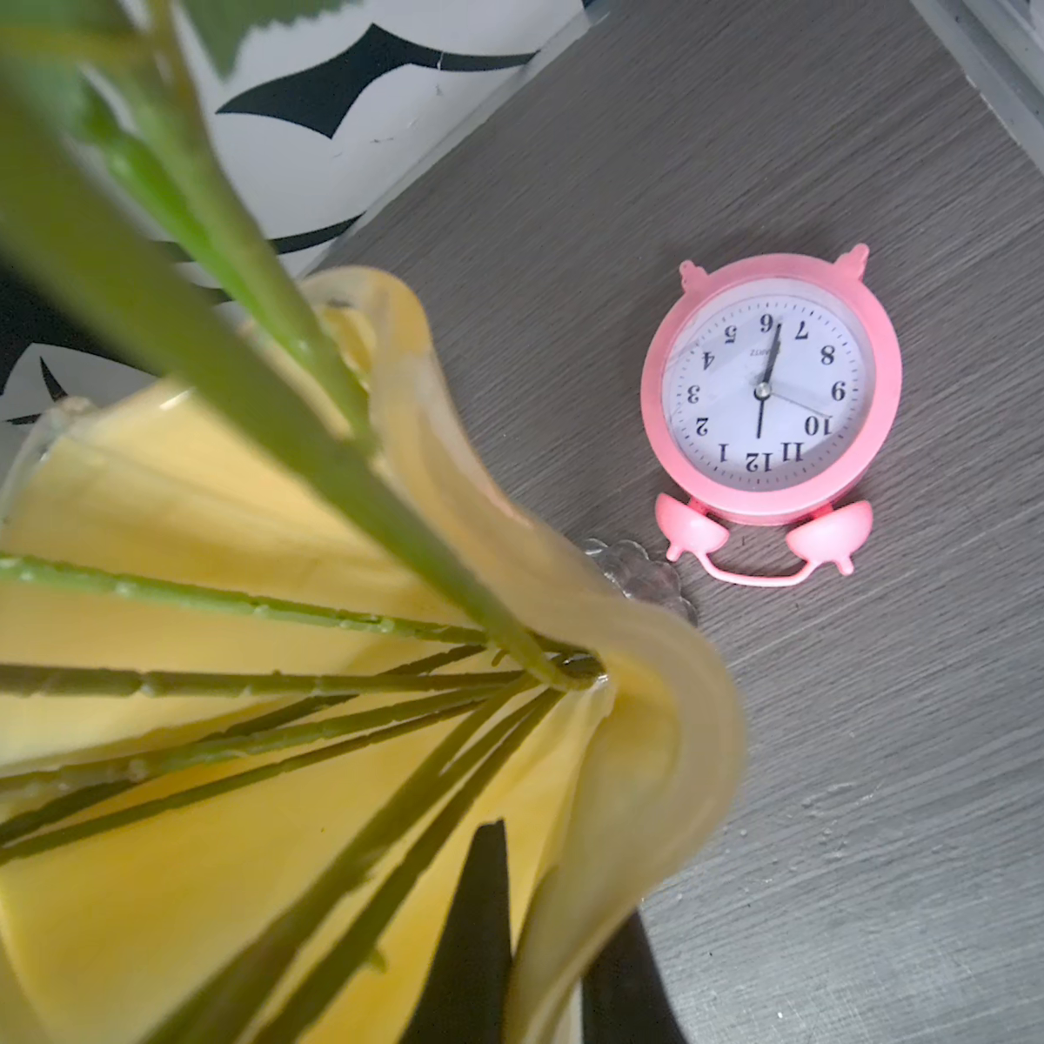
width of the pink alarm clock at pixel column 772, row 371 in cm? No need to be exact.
10 cm.

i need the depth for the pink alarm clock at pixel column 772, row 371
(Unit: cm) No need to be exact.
26 cm.

